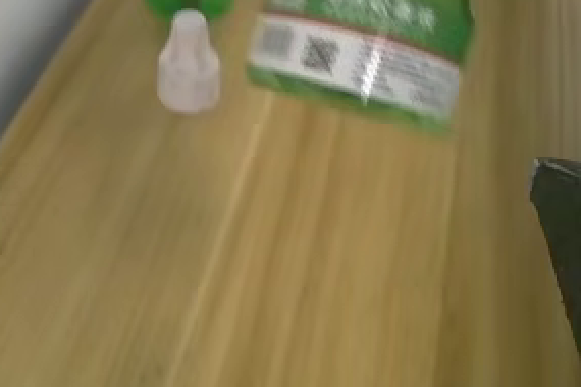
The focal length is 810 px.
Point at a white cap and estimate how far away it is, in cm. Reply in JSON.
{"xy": [186, 64], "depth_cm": 29.7}
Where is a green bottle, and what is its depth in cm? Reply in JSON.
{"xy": [367, 21], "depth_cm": 13.7}
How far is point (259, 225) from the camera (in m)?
0.277
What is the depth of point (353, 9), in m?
0.138
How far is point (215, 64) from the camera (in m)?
0.303
